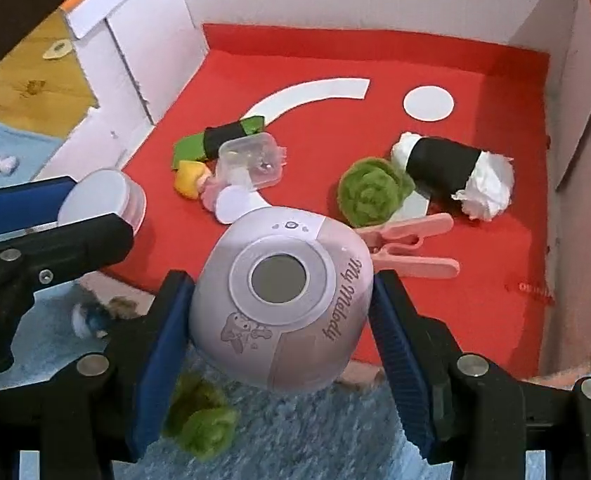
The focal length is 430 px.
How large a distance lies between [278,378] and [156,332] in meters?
0.03

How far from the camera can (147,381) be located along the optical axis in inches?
3.14

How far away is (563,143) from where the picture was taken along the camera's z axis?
0.664ft

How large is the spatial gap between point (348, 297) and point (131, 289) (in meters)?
0.13

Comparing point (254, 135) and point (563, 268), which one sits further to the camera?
point (254, 135)

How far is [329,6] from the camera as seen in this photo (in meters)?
0.26

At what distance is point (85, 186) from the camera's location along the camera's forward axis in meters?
0.16

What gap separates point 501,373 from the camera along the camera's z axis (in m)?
0.08

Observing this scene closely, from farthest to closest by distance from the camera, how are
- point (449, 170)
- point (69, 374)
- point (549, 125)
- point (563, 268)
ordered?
point (549, 125)
point (449, 170)
point (563, 268)
point (69, 374)

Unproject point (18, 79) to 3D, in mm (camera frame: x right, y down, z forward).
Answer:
(-316, -171, 395)

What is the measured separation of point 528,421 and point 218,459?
13.8 cm

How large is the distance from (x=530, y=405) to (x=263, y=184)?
0.601ft

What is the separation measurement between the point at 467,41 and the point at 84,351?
28.6cm

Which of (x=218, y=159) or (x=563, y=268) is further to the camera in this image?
(x=218, y=159)

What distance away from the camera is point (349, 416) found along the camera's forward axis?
0.561ft

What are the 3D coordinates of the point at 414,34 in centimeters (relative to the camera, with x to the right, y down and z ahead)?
(7.8, -12.9, 24.9)

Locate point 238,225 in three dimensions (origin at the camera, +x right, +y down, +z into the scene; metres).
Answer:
(-0.015, -0.004, 0.117)

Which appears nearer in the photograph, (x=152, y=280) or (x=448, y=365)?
(x=448, y=365)

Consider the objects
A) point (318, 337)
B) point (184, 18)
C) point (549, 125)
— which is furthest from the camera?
point (184, 18)

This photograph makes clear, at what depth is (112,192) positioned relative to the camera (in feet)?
0.51

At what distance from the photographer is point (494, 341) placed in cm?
16.2

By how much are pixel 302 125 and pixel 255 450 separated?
18.6 centimetres

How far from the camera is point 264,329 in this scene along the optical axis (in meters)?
0.10
